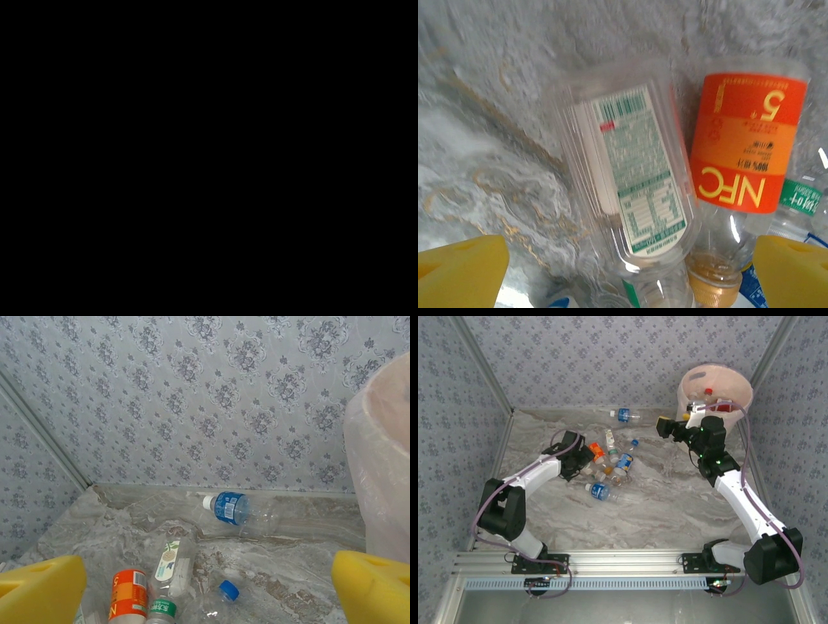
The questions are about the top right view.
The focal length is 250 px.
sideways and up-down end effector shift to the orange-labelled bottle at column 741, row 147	right 6 centimetres, up 2 centimetres
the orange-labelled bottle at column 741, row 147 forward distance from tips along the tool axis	6 centimetres
